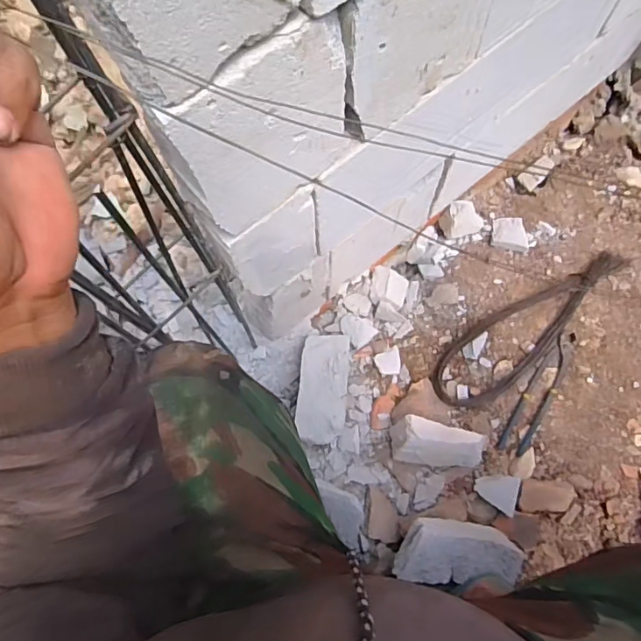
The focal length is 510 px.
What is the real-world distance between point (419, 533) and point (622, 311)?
0.549m

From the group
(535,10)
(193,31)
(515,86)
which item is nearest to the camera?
(193,31)

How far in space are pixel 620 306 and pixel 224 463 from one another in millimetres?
792

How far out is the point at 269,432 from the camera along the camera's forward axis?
47.9cm

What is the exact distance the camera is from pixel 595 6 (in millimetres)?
759

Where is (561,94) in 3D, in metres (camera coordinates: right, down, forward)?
(0.450, -0.422, 0.957)

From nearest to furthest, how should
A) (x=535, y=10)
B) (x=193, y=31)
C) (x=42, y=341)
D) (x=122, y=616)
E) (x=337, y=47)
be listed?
(x=42, y=341), (x=122, y=616), (x=193, y=31), (x=337, y=47), (x=535, y=10)

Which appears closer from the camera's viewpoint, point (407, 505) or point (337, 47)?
point (337, 47)

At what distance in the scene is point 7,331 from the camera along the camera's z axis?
0.213 m

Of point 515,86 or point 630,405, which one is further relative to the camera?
point 630,405

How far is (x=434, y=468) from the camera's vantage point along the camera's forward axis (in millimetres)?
843

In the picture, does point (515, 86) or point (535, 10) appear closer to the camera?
point (535, 10)

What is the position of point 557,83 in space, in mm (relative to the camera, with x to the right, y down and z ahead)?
(414, -414, 898)

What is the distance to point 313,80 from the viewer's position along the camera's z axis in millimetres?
439

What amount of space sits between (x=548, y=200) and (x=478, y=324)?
0.353 m

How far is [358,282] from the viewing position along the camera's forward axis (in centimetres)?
100.1

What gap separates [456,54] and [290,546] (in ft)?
1.790

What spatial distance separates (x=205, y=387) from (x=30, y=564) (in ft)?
0.652

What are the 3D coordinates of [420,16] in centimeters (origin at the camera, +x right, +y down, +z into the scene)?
(9.2, -27.9, 47.1)

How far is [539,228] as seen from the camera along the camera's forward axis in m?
1.035

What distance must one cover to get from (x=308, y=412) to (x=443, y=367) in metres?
0.256

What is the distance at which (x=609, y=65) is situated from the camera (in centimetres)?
106.4

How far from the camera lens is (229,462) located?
44.9 cm
